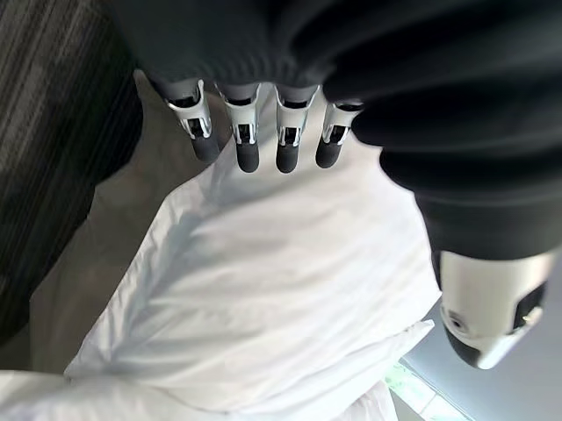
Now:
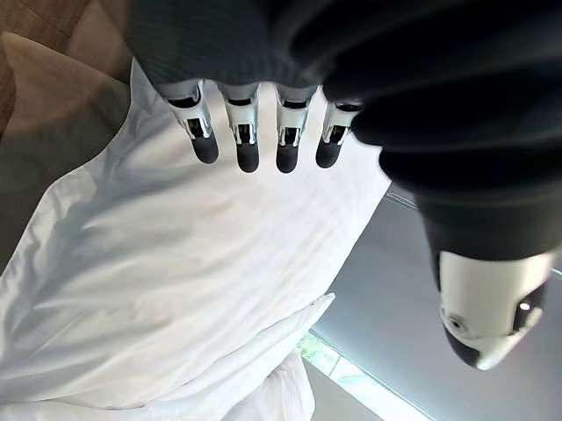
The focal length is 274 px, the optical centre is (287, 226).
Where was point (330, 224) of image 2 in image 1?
hidden
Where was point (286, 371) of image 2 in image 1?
[371, 401]
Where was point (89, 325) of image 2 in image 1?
[189, 325]
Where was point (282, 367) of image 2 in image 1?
[367, 396]
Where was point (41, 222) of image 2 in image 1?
[159, 227]
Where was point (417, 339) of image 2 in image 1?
[545, 394]
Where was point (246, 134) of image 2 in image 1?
on the gripper
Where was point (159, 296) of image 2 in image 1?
[252, 305]
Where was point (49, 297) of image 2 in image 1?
[160, 294]
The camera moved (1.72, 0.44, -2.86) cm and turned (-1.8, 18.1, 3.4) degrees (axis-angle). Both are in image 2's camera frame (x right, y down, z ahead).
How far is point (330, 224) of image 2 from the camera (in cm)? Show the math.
Match in image 1: hidden, so can't triangulate
Estimated depth ≈ 60.0 cm
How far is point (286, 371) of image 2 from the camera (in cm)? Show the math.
Match in image 1: (371, 401)
Lens distortion: small
Without the rotation = (371, 401) rotated by (1.8, -18.1, -3.4) degrees = (290, 379)
Parallax in y = 379 - 371 = 8 px, too small to triangulate
Estimated depth ≈ 106.2 cm
